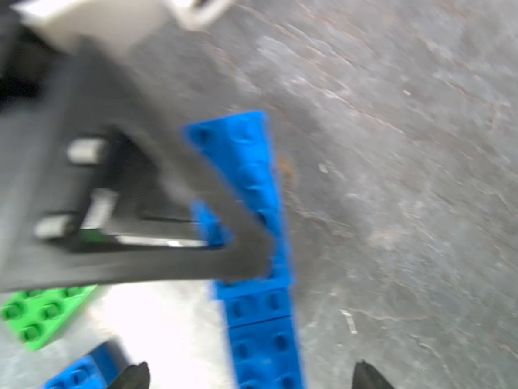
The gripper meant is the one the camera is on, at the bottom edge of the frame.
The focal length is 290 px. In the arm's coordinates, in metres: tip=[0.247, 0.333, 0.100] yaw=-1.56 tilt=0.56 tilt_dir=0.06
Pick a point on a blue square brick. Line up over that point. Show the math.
Blue square brick: pixel (263, 344)
Spot straight below the gripper: (254, 351)
Error right in the picture ≈ 0.004 m
Error up in the picture ≈ 0.003 m
Picture right, in the arm's axes = (cos(yaw), sin(yaw)) = (cos(-1.56), sin(-1.56)) = (0.011, -1.000)
Picture up, in the arm's axes = (-sin(yaw), cos(yaw)) = (1.000, 0.011)
Move = error right · picture right + error up · picture up = 0.004 · (0.011, -1.000) + 0.003 · (1.000, 0.011) = (0.003, -0.004) m
Goal = tip + move = (0.247, 0.333) + (0.003, -0.004) = (0.250, 0.329) m
Distance to move = √(0.003² + (-0.004)²) = 0.005 m
Lined up to begin with (within 0.02 m)? 0.005 < 0.02, so yes
